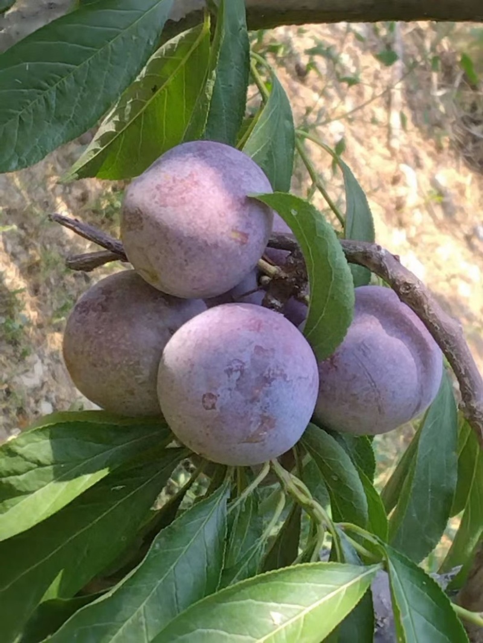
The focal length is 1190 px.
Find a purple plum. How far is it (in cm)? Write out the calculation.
Location: (237, 384)
Edges: (226, 303), (252, 464)
Size in the image = √((252 - 226)² + (464 - 303)²) = 163 px
Actual size ≈ 4.8 cm
Distance from the camera = focal length × actual size / size in the image = 1190 × 4.8 / 163 = 35.0 cm
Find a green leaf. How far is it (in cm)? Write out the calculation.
Location: (429, 480)
Edges: (411, 557), (447, 375)
Size in the image = √((447 - 411)² + (557 - 375)²) = 186 px
Actual size ≈ 7.1 cm
Distance from the camera = focal length × actual size / size in the image = 1190 × 7.1 / 186 = 45.4 cm
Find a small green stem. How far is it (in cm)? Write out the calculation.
Location: (306, 502)
Edges: (273, 460), (341, 552)
Size in the image = √((341 - 273)² + (552 - 460)²) = 114 px
Actual size ≈ 3.6 cm
Distance from the camera = focal length × actual size / size in the image = 1190 × 3.6 / 114 = 37.6 cm
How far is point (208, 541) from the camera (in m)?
0.373
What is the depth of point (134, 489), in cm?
40.4
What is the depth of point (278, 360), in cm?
34.7
